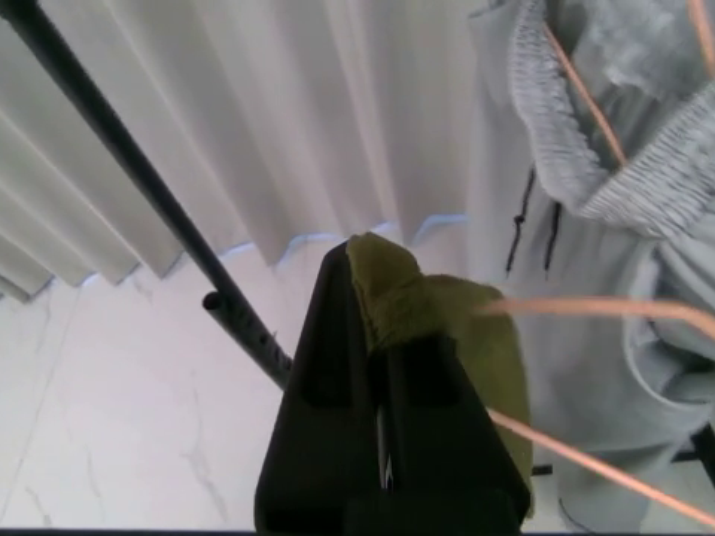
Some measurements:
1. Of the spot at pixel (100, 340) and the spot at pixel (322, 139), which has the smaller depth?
spot at pixel (322, 139)
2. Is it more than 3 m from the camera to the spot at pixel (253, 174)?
No
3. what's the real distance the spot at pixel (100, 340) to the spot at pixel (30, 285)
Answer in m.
0.37
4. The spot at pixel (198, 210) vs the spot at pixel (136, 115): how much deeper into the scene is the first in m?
0.29
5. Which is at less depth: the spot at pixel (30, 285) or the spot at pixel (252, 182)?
spot at pixel (252, 182)
